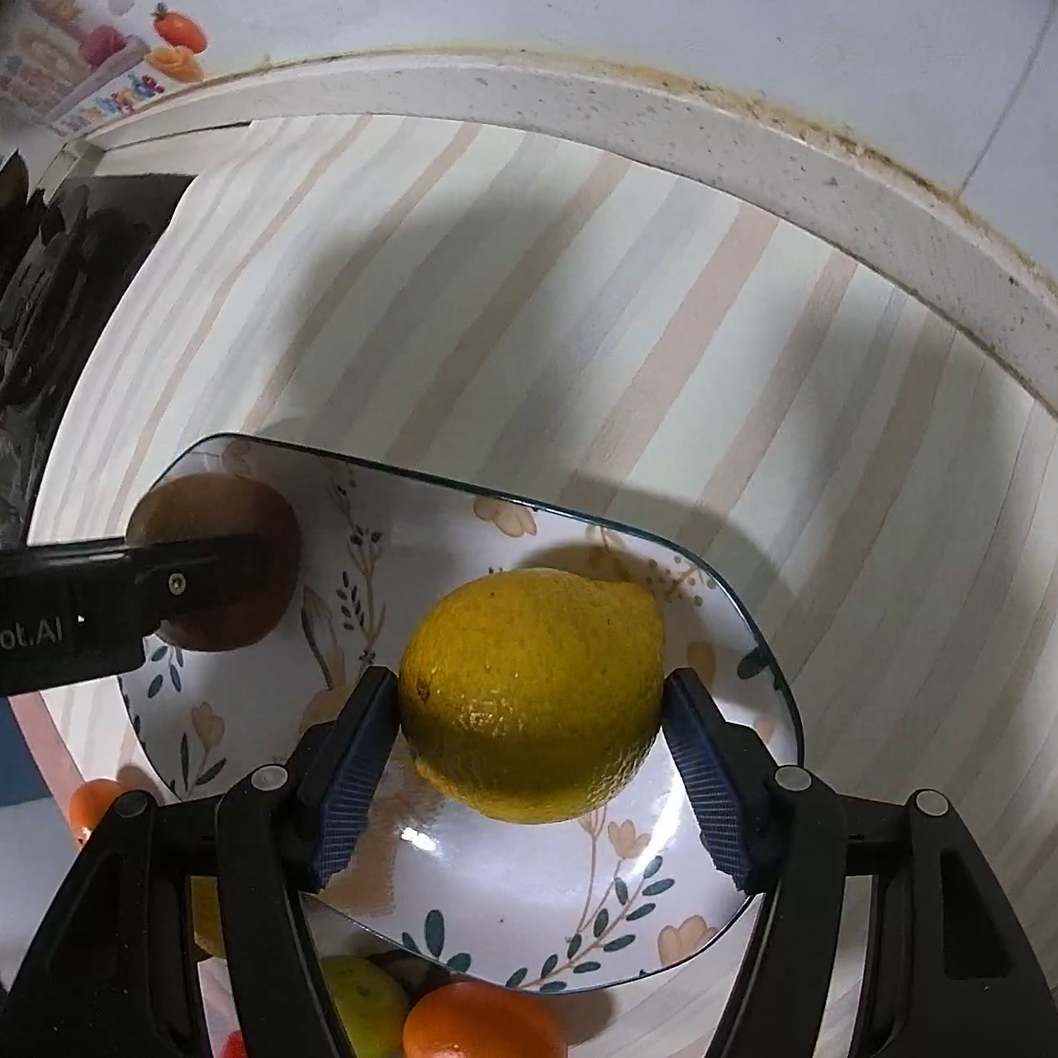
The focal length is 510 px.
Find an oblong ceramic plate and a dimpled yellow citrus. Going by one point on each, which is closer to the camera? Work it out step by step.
Oblong ceramic plate: pixel (612, 895), depth ≈ 13.7 cm
Dimpled yellow citrus: pixel (529, 679), depth ≈ 9.3 cm
Depths: 9.3 < 13.7
Closer to the camera: dimpled yellow citrus
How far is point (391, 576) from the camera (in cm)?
16.7
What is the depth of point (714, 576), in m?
0.123
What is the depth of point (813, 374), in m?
0.146
